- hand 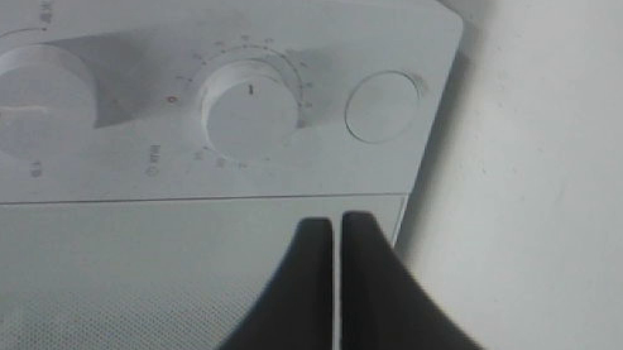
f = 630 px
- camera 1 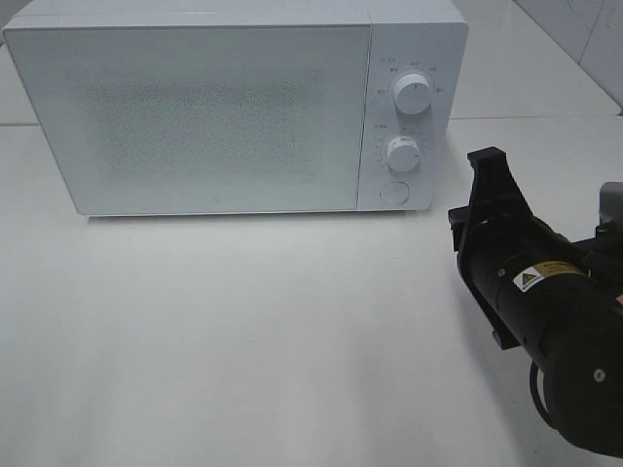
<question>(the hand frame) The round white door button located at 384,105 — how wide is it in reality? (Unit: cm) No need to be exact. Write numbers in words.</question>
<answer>three centimetres</answer>
